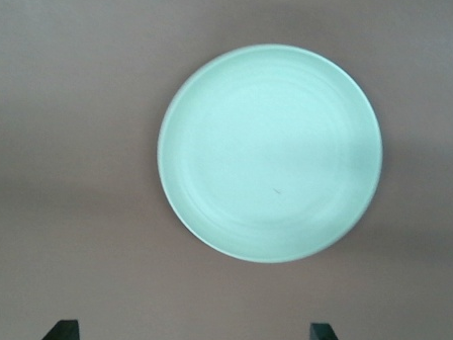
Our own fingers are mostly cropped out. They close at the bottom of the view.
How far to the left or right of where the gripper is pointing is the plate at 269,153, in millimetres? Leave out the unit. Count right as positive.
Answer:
61
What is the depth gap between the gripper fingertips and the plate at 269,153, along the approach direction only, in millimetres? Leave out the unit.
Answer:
260
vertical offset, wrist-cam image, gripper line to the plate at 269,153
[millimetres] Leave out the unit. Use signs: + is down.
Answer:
-68
